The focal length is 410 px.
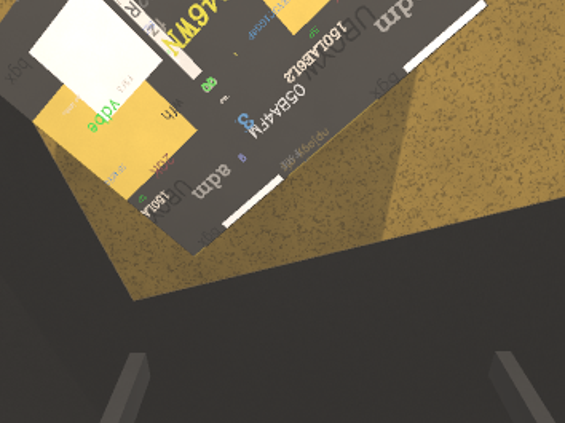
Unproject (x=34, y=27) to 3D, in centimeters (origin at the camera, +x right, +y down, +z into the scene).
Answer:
(-10.6, -7.8, 17.2)

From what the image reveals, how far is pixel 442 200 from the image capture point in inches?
11.45

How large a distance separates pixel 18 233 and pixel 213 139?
1066 mm

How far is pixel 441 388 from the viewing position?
1261 millimetres

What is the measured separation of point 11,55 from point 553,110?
304 millimetres

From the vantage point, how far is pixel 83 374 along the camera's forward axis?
4.168 feet

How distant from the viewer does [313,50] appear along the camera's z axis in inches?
6.81

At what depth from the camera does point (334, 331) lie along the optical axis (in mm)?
1168

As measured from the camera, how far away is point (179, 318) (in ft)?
3.809

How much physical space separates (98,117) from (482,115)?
22.9cm

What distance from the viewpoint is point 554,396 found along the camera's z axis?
49.76 inches

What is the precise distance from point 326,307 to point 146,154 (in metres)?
0.993

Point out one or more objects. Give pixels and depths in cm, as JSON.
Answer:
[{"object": "box", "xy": [222, 34], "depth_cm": 17.1}]

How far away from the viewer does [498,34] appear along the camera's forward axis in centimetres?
23.9

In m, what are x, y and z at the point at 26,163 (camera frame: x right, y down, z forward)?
(-0.595, -0.112, 0.959)
